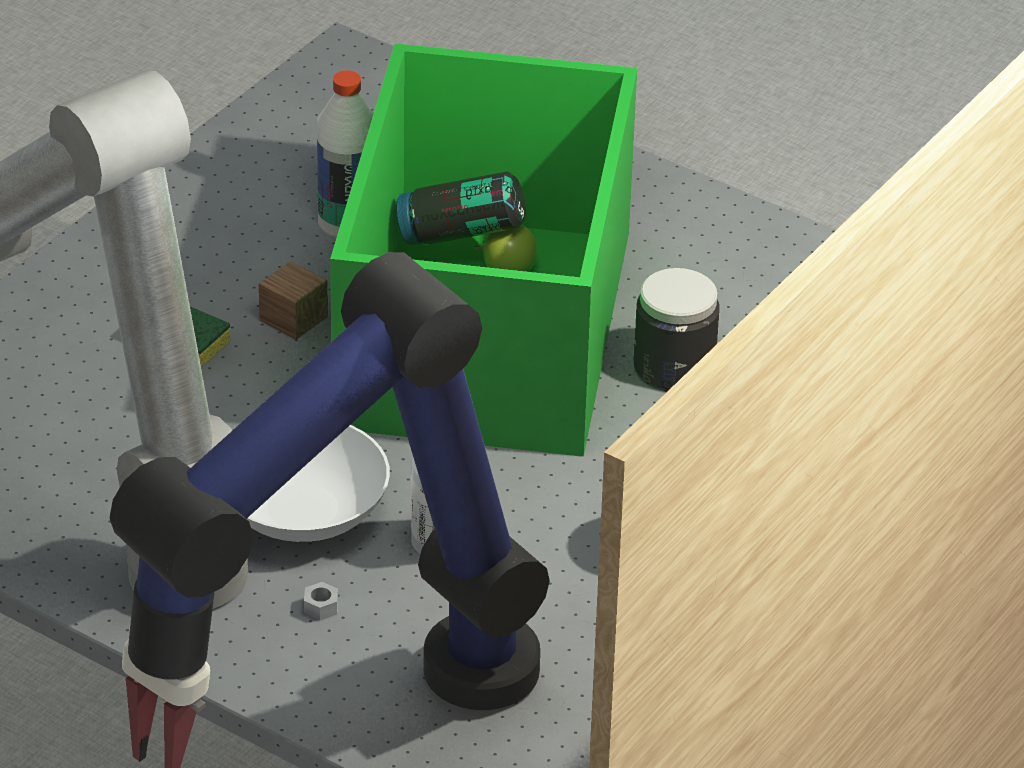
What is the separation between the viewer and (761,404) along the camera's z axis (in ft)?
11.074

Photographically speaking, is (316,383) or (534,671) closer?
(316,383)

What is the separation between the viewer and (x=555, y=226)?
14.042 feet

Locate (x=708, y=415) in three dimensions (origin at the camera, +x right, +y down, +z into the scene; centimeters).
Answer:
(16.4, 2.6, 328.6)

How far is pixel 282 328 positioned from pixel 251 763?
66.2cm

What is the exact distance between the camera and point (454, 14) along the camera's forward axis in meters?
5.767

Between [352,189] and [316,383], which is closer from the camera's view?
[316,383]

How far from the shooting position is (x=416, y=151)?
4.243 metres

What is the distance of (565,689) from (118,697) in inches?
41.39

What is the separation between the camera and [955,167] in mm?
3549

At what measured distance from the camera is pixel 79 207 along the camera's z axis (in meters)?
5.385

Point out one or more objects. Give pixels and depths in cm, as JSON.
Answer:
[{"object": "jar", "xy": [674, 325], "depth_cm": 402.6}]

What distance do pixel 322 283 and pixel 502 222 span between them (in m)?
0.201

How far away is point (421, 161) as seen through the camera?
4.251m

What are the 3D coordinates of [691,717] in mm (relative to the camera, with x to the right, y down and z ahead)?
(161, 299, 3518)

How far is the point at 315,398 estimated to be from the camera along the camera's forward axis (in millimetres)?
3342

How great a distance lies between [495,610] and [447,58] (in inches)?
30.26

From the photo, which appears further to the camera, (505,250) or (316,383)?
(505,250)
